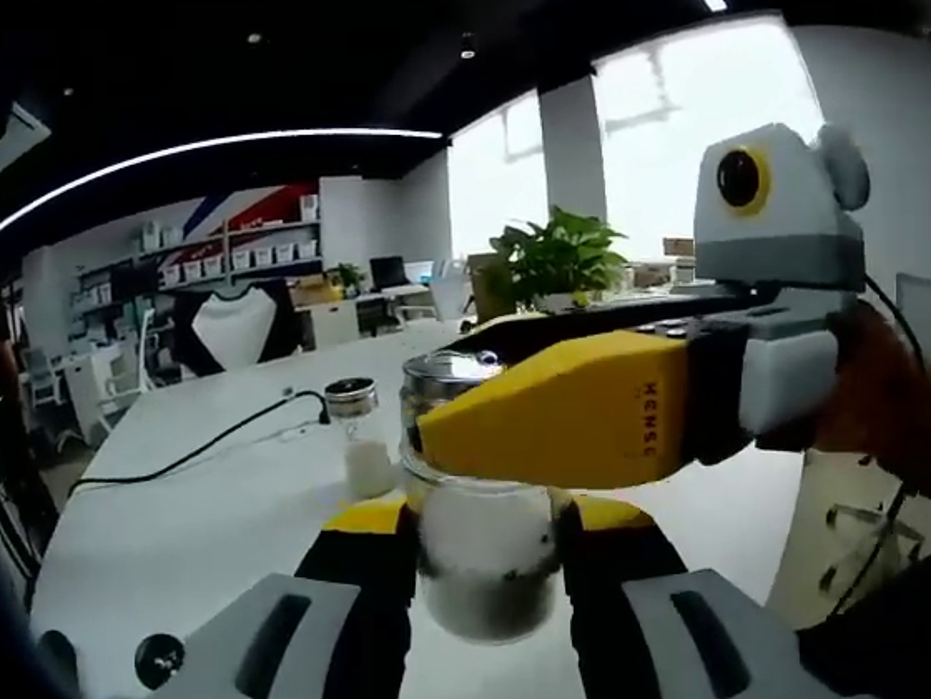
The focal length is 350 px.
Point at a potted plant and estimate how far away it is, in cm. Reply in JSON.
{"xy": [559, 260], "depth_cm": 85.2}
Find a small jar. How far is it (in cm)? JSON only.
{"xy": [349, 396], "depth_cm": 31.1}
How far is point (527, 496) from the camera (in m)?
0.076
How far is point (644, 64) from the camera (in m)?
1.814
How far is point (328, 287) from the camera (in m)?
2.739
